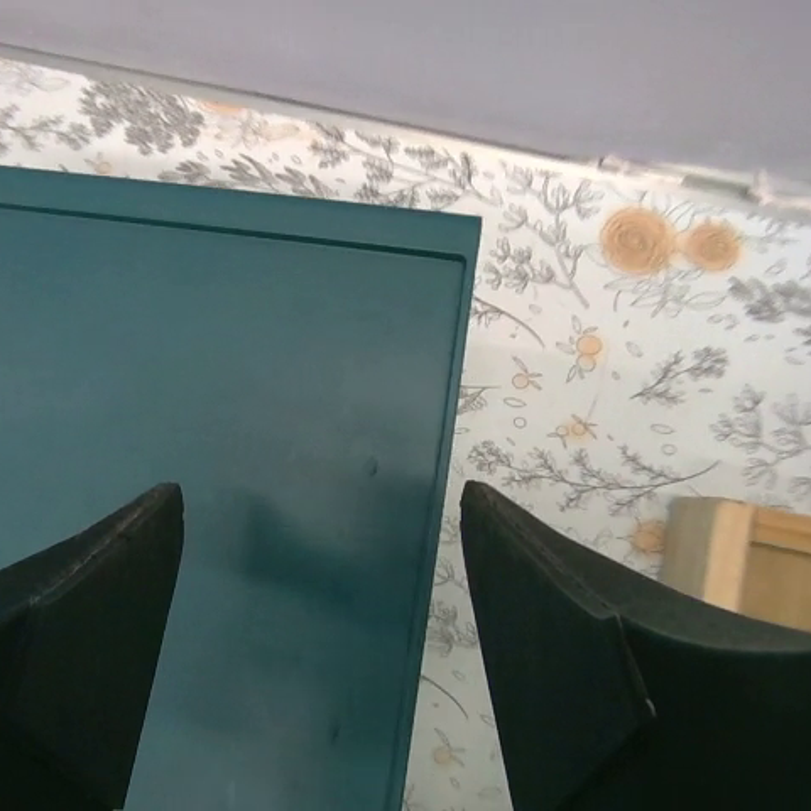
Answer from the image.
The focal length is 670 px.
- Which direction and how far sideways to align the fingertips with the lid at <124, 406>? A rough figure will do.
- 7 cm to the left
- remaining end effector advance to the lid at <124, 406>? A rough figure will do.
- About 6 cm
